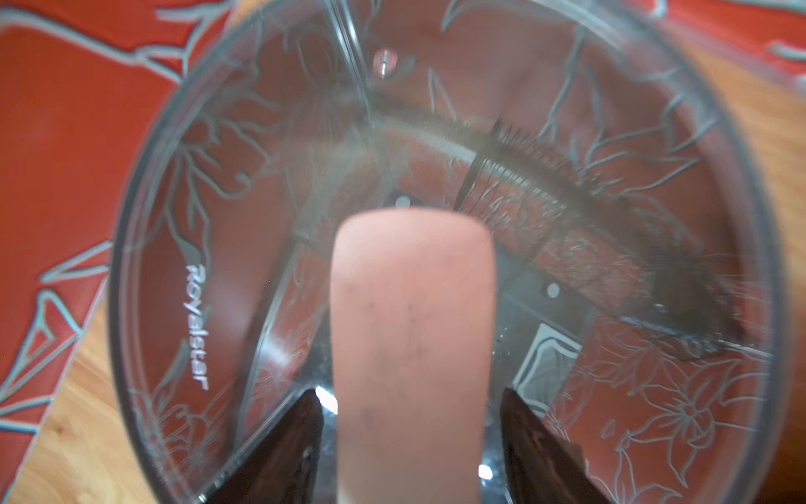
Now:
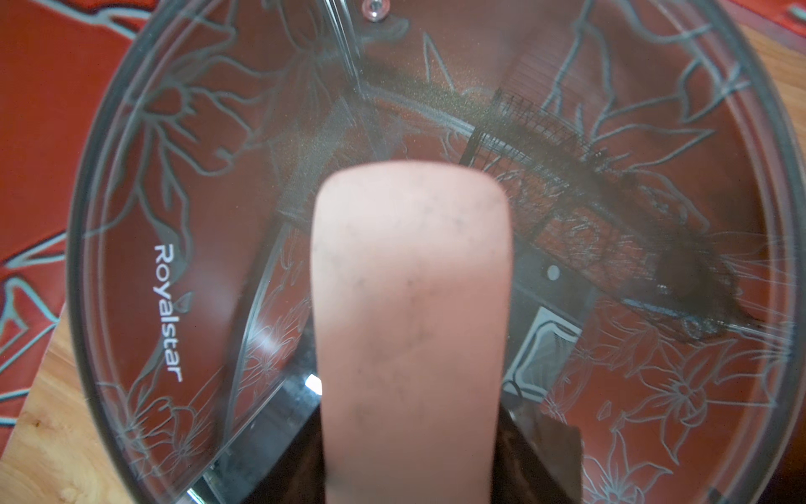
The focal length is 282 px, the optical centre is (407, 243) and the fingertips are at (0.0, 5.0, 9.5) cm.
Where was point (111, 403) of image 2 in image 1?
[138, 410]
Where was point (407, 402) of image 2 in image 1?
[408, 406]
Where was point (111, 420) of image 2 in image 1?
[138, 425]
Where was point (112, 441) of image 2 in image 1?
[139, 444]
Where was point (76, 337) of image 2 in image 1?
[112, 348]
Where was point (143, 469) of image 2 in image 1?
[163, 472]
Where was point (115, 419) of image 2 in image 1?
[141, 425]
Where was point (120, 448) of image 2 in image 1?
[145, 451]
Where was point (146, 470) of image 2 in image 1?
[166, 474]
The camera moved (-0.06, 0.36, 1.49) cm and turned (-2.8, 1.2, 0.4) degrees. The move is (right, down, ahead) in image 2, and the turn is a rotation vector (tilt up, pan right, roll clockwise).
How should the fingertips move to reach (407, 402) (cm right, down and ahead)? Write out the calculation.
In image 1: (408, 406)
Lens distortion: small, but non-square pixels can throw off triangulation
Depth ~ 7.2 cm
Right of the camera ~ 0.0 cm
Down from the camera ~ 3.8 cm
From the fingertips = (right, down, depth) - fingertips = (0.0, 3.8, 7.2) - (0.0, 5.0, 9.5) = (0.0, -1.2, -2.3) cm
Between the fingers? no
